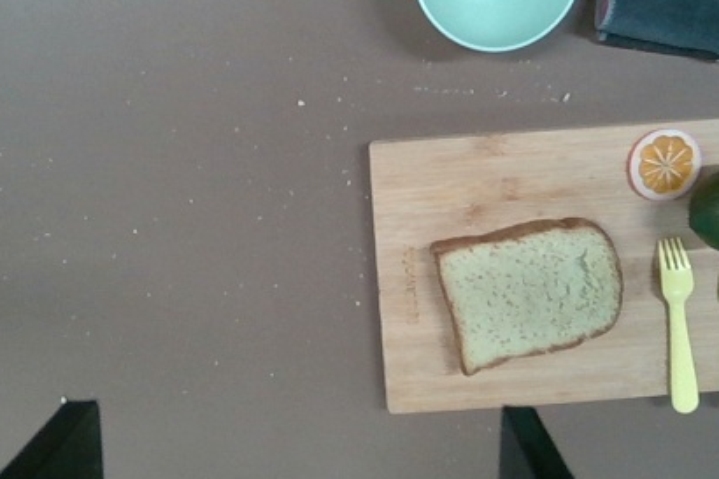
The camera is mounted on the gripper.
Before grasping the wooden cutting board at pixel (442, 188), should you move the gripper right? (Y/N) Y.
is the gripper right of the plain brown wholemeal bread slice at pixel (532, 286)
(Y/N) N.
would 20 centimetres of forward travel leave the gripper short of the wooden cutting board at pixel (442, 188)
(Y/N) Y.
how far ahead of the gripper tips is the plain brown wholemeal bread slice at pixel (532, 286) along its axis 37.6 centimetres.
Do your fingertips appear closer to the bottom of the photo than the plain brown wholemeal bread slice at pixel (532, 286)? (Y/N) Y.
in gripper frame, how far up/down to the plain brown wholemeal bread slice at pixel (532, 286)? Down by 7.5 centimetres.
